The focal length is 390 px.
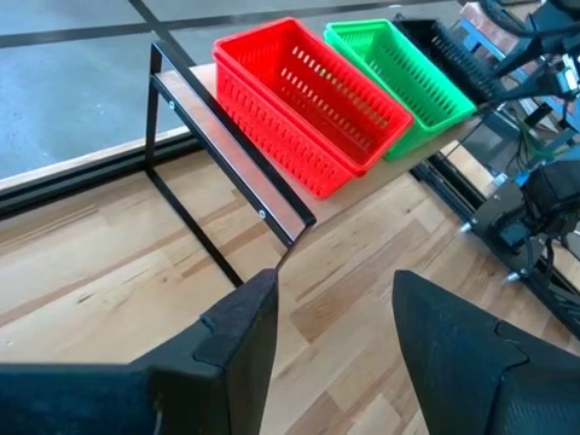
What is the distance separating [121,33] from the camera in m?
1.90

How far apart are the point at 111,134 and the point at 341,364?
1.43m

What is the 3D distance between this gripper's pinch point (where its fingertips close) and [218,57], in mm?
248

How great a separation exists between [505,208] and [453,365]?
2.202 feet

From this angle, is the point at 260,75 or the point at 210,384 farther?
the point at 260,75

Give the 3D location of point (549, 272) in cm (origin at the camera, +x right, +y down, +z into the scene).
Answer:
(40.7, 8.6, 59.1)

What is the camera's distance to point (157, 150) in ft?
1.54

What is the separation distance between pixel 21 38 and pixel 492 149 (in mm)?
2411

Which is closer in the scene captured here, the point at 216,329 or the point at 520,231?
the point at 216,329

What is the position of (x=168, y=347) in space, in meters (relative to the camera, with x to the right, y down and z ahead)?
(-0.020, 0.021, 0.064)

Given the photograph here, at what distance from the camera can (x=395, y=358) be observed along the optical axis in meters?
0.45

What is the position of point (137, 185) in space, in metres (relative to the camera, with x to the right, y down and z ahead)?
(-0.173, -0.036, 0.452)

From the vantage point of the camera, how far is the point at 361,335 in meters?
0.45

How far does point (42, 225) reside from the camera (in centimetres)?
38.8

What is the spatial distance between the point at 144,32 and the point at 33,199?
1882 mm

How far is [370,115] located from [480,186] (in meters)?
0.46

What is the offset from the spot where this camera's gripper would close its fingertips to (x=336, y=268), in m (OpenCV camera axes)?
(0.044, 0.045, 0.383)

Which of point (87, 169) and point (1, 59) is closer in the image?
point (87, 169)

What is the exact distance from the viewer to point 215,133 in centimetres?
33.6

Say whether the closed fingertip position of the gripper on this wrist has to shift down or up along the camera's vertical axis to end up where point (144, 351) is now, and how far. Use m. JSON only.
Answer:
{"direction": "down", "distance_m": 0.101}

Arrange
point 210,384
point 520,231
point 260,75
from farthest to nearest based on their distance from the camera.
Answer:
1. point 520,231
2. point 260,75
3. point 210,384

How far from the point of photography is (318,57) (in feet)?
1.11

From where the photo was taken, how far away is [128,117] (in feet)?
5.33

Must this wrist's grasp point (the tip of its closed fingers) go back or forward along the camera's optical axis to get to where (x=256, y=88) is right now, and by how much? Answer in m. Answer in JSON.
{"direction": "forward", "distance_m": 0.191}

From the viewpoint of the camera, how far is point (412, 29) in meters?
0.49

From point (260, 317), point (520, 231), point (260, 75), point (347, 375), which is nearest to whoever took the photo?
point (260, 317)

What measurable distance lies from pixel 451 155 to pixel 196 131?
544 millimetres
